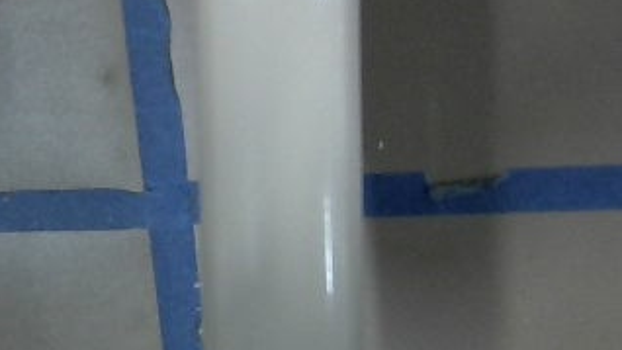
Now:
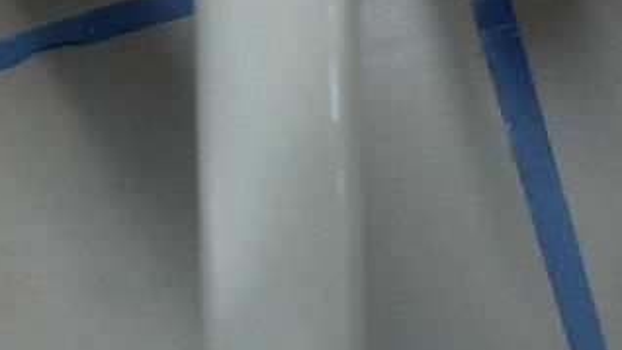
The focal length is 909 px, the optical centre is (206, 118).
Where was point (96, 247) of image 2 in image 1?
out of view
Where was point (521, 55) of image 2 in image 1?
out of view
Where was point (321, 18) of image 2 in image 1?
moved
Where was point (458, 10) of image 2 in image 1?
out of view
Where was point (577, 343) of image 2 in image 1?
out of view
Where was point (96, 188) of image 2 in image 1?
out of view
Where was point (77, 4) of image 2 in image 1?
out of view
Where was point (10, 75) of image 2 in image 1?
out of view
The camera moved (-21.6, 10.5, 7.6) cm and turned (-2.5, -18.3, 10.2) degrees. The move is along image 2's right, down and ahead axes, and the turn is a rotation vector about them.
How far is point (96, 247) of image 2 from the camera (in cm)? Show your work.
Match in image 1: out of view, so can't triangulate
Depth: about 31.0 cm
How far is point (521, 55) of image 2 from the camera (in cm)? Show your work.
Match in image 1: out of view, so can't triangulate
Depth: about 23.3 cm
